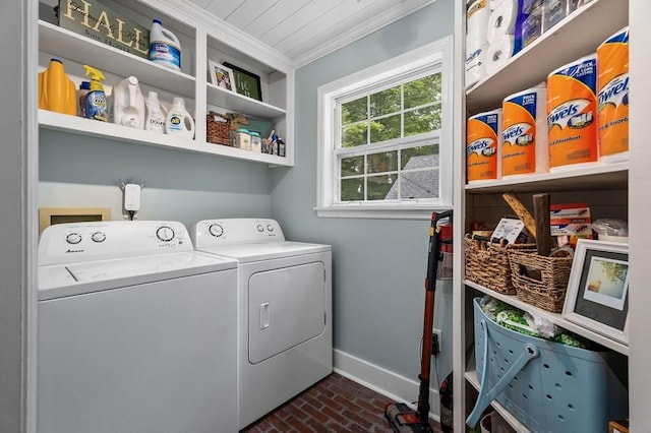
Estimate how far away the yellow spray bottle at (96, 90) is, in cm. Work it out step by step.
Edge pixels: (94, 67), (96, 120)
Real size ~ 28.8 cm
Apparent size = sqrt((96 - 94)**2 + (120 - 67)**2) = 53 px
Focal length ~ 290 px
Distance = focal length * real size / apparent size = 290 * 28.8 / 53 = 157.6 cm
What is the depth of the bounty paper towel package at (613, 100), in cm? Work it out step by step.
Edge pixels: (613, 34), (612, 154)
Real size ~ 28.1 cm
Apparent size = sqrt((613 - 612)**2 + (154 - 34)**2) = 120 px
Distance = focal length * real size / apparent size = 290 * 28.1 / 120 = 67.9 cm
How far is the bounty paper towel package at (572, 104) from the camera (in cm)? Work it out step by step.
Edge pixels: (571, 62), (573, 164)
Real size ~ 27.7 cm
Apparent size = sqrt((573 - 571)**2 + (164 - 62)**2) = 102 px
Distance = focal length * real size / apparent size = 290 * 27.7 / 102 = 78.8 cm
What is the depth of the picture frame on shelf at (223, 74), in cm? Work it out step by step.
Edge pixels: (209, 60), (235, 91)
Real size ~ 30.9 cm
Apparent size = sqrt((235 - 209)**2 + (91 - 60)**2) = 40 px
Distance = focal length * real size / apparent size = 290 * 30.9 / 40 = 224.0 cm
